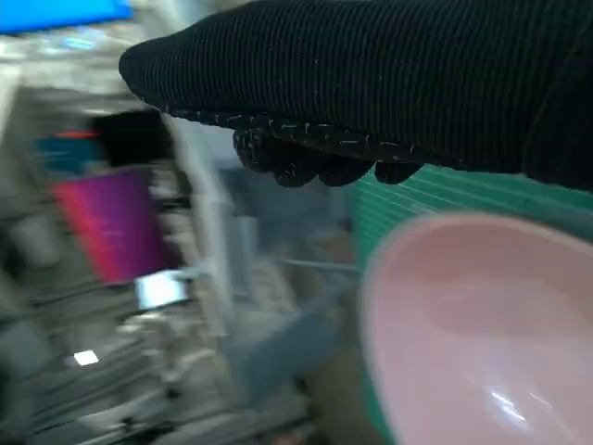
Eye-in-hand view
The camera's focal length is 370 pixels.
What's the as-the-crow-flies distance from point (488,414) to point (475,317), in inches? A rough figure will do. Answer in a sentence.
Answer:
The segment joining point (488,414) and point (475,317) has a length of 2 inches.
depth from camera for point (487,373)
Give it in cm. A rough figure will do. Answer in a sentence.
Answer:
The depth of point (487,373) is 22 centimetres.
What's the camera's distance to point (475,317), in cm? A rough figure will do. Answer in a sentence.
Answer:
Point (475,317) sits 22 centimetres from the camera.
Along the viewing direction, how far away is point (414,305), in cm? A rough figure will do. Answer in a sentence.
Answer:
The distance between the lens and point (414,305) is 23 centimetres.
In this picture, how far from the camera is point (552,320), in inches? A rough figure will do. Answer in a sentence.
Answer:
Seen from the camera, point (552,320) lies at a depth of 7 inches.
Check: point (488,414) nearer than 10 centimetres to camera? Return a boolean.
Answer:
False
